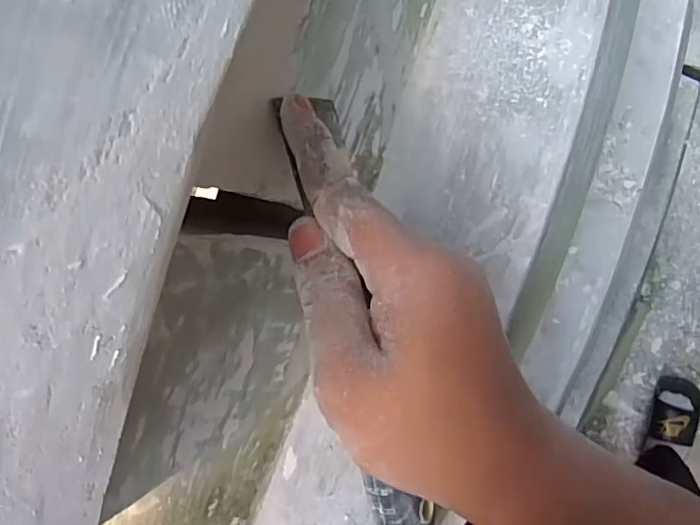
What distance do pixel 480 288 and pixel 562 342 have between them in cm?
34.6

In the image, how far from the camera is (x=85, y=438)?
0.284ft

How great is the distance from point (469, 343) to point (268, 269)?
0.099 m

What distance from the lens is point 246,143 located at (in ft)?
0.719

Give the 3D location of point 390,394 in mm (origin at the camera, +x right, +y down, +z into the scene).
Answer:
(13, 42, 181)

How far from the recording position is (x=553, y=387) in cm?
50.8

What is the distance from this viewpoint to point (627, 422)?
116.5cm

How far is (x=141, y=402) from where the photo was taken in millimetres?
217

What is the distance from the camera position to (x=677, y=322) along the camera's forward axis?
3.608 feet

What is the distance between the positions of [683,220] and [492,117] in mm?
1050

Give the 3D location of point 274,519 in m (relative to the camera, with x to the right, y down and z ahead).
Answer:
(-0.042, 0.154, 0.324)

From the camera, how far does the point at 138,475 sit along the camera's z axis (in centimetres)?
23.1

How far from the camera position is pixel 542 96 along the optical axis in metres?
0.254

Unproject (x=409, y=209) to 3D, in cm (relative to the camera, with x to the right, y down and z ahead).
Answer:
(3.0, -2.6, 29.0)

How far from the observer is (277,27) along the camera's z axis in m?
0.210
